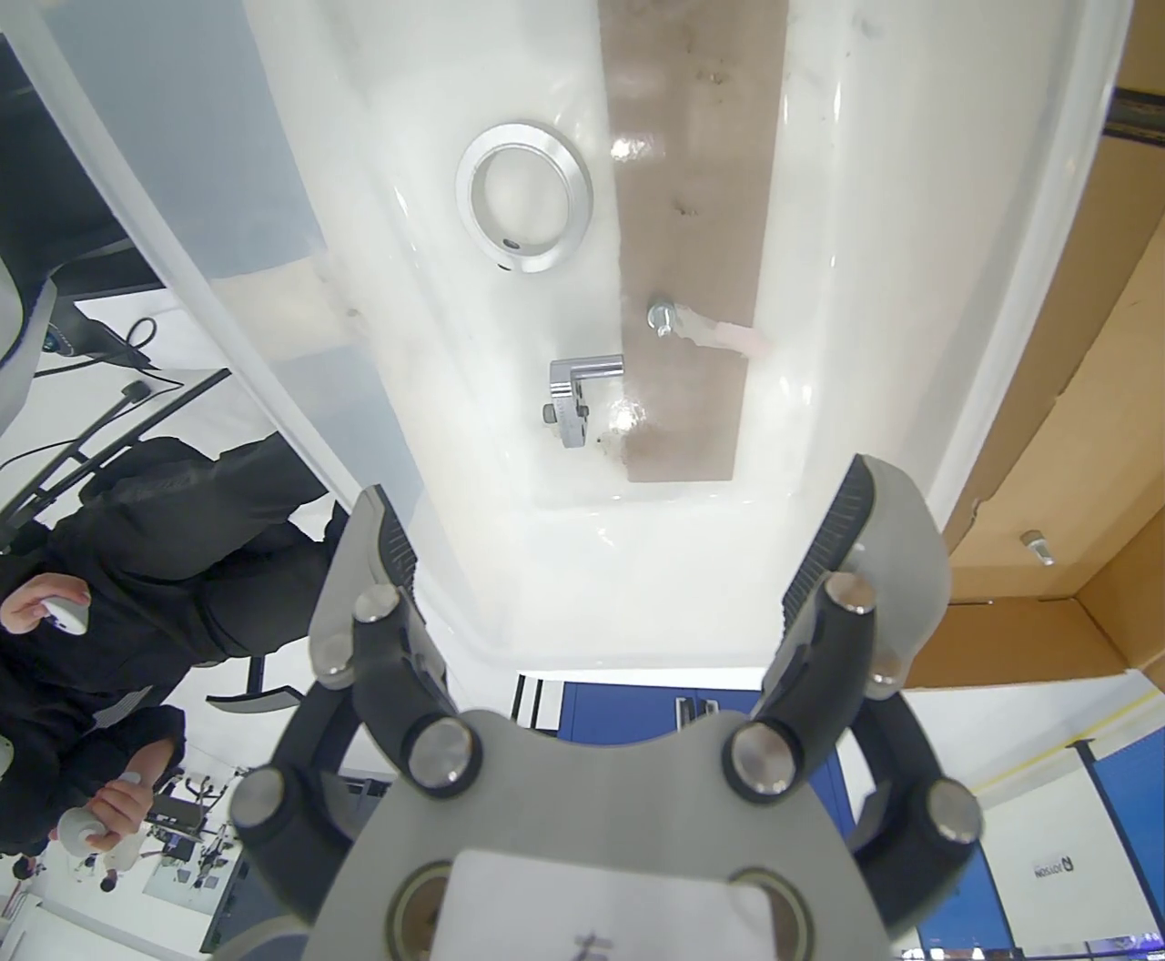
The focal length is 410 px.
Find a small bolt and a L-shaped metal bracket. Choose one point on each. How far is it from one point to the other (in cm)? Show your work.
Small bolt: pixel (662, 314), depth ≈ 19.2 cm
L-shaped metal bracket: pixel (572, 396), depth ≈ 21.1 cm
Difference across the image ≈ 5.7 cm
Depth difference = 21.1 - 19.2 = 1.9 cm
Distance = √(difference across the image² + depth difference²) = √(5.7² + 1.9²) = 6.0 cm
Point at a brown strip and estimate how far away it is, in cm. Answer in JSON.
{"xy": [691, 180], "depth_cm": 15.8}
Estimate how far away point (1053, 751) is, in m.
2.554
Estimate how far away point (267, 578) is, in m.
0.766
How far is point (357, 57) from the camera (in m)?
0.134
